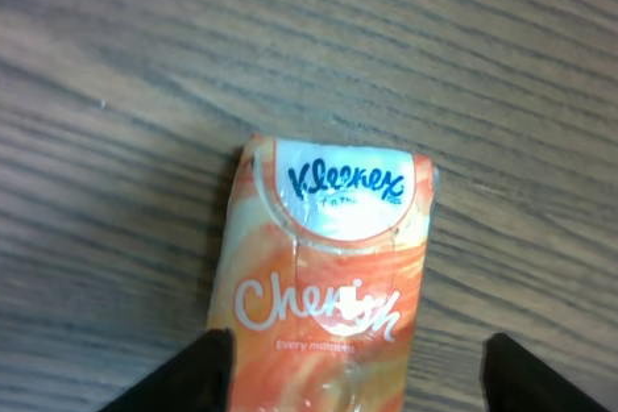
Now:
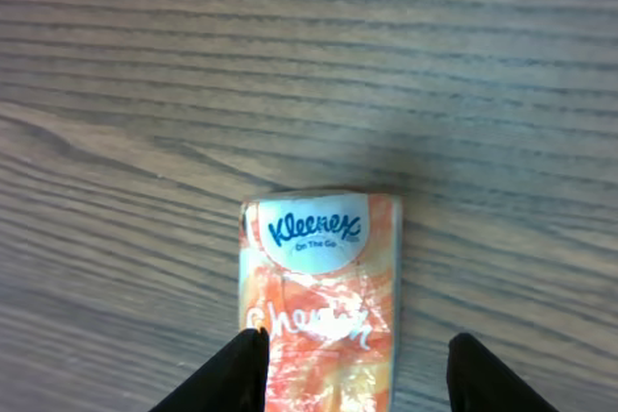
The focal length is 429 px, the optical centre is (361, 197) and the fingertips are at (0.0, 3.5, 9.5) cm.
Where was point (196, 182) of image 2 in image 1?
[163, 121]
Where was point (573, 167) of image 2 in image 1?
[567, 160]
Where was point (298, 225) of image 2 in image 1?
[330, 175]
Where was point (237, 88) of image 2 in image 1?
[236, 10]
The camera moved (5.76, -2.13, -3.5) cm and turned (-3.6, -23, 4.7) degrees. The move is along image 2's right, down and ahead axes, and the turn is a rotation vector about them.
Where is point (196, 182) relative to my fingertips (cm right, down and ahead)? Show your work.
In image 1: (163, 121)
Lens distortion: small
Without the rotation = (163, 121) rotated by (3.6, 23, -4.7) degrees = (340, 110)
Disparity in x = 340 - 196 = 144 px
Pixels from centre = 340 - 361 = -21 px
Depth = (focal length * move right - pixels from centre * move ahead) / disparity = (429 * 5.76 - (-21) * (-3.5)) / 144 = (2471.04 - 73.5) / 144 = 2397.54 / 144 = 16.6 cm
Right of the camera = (x - centre x) * depth / focal length = (196 - 361) * 16.6 / 429 = -6.4 cm
Down from the camera = (y - centre y) * depth / focal length = (182 - 197) * 16.6 / 429 = -0.6 cm
Offset = (right, down, depth) - fingertips = (-6.4, -0.6, 16.6) - (0.0, 3.5, 9.5) = (-6.4, -4.1, 7.1) cm
Would the fingertips close on that exact spot? no
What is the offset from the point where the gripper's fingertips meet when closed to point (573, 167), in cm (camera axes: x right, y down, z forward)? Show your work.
In image 1: (567, 160)
Lens distortion: small
Without the rotation = (567, 160) rotated by (3.6, 23, -4.7) degrees = (845, 82)
Disparity in x = 845 - 573 = 272 px
Pixels from centre = 845 - 361 = 484 px
Depth = (focal length * move right - pixels from centre * move ahead) / disparity = (429 * 5.76 - 484 * (-3.5)) / 272 = (2471.04 - (-1694)) / 272 = 4165.04 / 272 = 15.3 cm
Right of the camera = (x - centre x) * depth / focal length = (573 - 361) * 15.3 / 429 = 7.6 cm
Down from the camera = (y - centre y) * depth / focal length = (167 - 197) * 15.3 / 429 = -1.1 cm
Offset = (right, down, depth) - fingertips = (7.6, -1.1, 15.3) - (0.0, 3.5, 9.5) = (7.6, -4.6, 5.8) cm
Would the fingertips close on that exact spot? no
